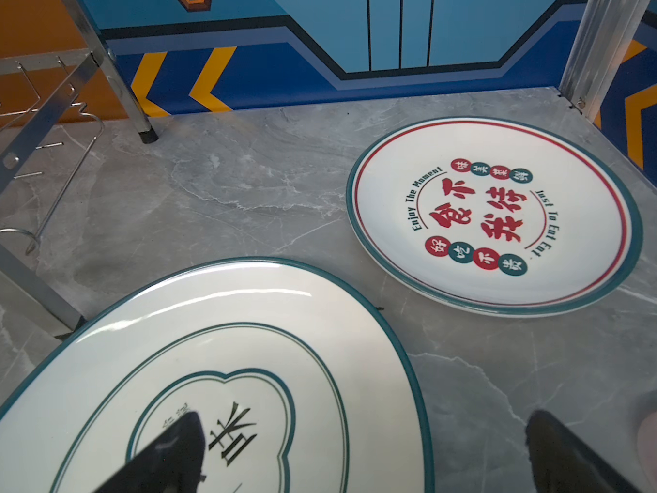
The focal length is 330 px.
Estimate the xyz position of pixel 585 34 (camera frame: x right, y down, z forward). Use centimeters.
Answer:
(30.2, -23.3, 34.6)

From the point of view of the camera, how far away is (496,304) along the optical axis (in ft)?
0.57

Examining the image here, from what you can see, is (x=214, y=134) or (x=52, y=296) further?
(x=214, y=134)

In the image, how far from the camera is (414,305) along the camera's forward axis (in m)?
0.20

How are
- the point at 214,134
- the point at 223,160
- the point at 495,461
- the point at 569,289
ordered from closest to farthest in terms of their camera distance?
1. the point at 495,461
2. the point at 569,289
3. the point at 223,160
4. the point at 214,134

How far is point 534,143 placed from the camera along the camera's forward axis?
0.865ft

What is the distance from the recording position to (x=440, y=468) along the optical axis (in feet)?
0.48

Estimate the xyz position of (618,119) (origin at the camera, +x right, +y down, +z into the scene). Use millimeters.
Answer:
(340, -139, 343)

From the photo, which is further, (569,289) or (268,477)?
(569,289)

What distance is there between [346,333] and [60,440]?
0.14 meters

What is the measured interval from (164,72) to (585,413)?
507 mm

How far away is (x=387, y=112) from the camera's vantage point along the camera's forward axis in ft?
1.19

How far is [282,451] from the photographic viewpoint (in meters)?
0.16

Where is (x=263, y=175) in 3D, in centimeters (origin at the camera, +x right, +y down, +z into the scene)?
(-5.9, -6.2, 31.2)

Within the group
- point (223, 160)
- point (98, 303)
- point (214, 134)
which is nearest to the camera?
point (98, 303)

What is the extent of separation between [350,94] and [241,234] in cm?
25.8

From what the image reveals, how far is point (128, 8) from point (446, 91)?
1.236 feet

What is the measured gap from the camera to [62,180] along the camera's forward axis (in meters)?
0.34

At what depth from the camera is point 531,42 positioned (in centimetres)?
36.9

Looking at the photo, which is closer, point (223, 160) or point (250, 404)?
point (250, 404)

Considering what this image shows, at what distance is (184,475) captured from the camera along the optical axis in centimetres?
9.1

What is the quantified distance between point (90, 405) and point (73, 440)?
0.049 ft

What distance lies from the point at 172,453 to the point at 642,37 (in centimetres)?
49.8
